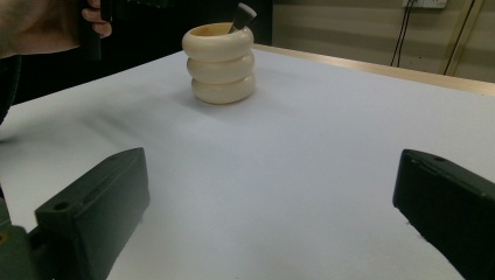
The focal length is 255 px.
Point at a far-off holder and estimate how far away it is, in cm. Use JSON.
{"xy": [220, 67], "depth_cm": 34.5}
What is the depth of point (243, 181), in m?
0.25
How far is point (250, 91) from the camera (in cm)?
38.9
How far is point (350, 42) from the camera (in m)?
1.46
